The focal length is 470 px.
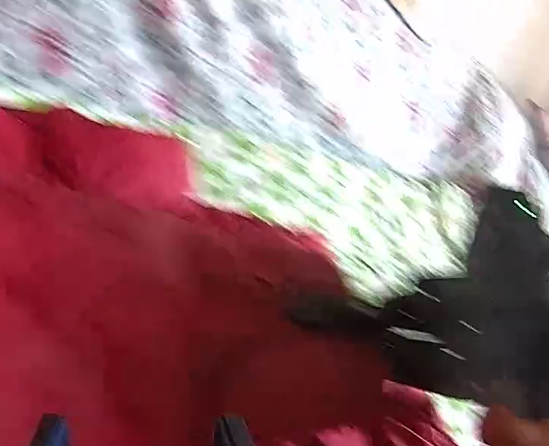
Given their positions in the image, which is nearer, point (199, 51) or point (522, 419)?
point (522, 419)

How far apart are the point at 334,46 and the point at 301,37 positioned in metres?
0.083

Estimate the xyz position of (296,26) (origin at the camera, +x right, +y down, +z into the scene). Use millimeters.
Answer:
(40, -242, 545)

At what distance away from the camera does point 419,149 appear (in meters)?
0.826

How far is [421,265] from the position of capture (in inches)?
27.12

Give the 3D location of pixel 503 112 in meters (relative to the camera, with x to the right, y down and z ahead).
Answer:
(0.541, -0.267, 0.969)

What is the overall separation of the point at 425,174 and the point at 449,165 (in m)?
0.079

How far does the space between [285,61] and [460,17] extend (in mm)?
473

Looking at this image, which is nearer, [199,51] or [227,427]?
[227,427]

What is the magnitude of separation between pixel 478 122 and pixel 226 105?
2.000ft

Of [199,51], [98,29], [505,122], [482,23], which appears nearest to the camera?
[98,29]

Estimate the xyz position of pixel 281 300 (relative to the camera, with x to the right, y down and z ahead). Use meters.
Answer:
(0.005, 0.046, 0.277)

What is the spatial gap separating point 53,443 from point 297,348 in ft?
0.588

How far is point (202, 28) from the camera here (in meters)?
0.463

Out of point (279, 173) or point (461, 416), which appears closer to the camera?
point (461, 416)

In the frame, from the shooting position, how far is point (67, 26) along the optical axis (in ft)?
1.262

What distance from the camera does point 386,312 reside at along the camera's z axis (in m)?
0.247

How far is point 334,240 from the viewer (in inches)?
22.58

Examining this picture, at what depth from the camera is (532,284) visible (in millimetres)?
203

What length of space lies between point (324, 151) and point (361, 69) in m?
0.142

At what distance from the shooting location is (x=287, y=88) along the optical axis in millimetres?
570

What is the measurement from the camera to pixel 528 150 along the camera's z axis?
41.03 inches

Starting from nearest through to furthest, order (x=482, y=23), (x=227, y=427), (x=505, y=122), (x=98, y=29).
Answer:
(x=227, y=427), (x=98, y=29), (x=482, y=23), (x=505, y=122)
